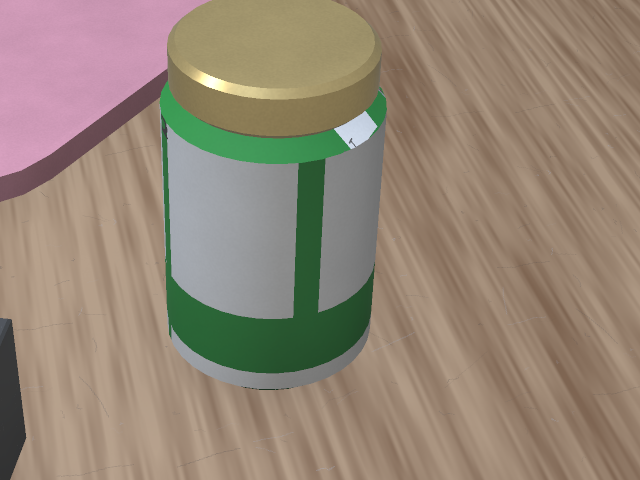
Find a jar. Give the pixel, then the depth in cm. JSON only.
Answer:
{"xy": [271, 188], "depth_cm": 37.0}

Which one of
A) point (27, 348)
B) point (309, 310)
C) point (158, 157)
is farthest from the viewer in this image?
point (158, 157)

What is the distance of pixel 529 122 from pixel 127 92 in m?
0.156

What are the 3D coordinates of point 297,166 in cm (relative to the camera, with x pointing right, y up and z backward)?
(-0.6, 1.9, -36.7)

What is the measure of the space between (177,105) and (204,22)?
0.024 m

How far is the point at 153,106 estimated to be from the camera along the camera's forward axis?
0.547 metres

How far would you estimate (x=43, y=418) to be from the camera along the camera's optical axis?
0.409 meters

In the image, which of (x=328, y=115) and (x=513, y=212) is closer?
(x=328, y=115)

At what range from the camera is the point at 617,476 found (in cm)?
39.9

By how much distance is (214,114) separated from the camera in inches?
14.35

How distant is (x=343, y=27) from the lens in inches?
15.13

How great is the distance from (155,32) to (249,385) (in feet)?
0.731

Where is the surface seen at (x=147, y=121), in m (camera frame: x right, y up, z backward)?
(-0.066, 0.045, -0.539)

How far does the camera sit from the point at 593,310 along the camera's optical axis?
458mm

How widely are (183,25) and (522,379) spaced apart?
0.149 meters

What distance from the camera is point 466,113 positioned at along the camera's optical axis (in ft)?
1.811

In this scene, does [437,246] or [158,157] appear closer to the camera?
[437,246]

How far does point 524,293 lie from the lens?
1.521ft
